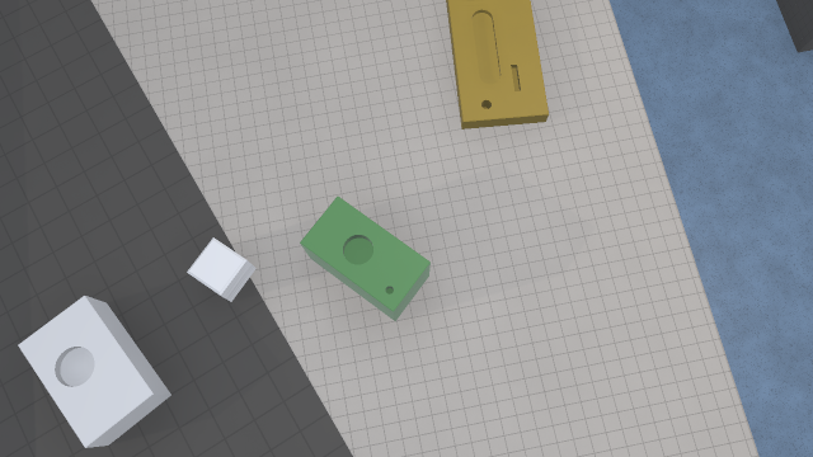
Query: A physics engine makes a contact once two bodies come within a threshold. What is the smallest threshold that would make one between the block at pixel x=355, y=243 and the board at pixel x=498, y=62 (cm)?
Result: 10
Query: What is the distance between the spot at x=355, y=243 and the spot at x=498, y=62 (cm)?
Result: 17
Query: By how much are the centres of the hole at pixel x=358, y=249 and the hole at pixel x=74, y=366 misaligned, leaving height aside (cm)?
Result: 18
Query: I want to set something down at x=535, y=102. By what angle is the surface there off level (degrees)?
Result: 0
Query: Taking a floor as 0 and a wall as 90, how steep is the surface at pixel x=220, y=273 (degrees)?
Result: 0
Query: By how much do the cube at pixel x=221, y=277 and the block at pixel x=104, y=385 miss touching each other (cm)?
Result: 6
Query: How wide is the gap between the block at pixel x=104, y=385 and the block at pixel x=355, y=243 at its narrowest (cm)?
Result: 12
